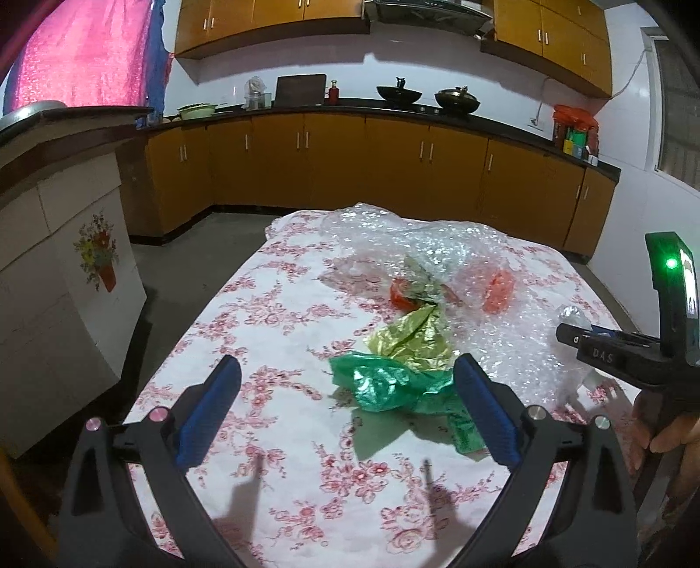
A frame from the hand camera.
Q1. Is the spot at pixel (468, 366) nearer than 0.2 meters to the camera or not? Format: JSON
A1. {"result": true}

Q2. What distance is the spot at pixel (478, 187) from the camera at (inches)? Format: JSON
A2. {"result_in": 57.1}

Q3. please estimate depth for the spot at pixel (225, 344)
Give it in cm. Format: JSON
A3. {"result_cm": 21.2}

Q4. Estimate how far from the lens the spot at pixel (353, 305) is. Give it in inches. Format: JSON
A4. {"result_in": 10.6}

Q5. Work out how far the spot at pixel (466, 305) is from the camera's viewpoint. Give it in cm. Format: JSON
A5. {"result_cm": 22.4}

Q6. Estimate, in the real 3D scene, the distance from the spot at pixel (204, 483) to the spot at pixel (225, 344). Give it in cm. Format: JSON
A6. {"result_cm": 12.3}

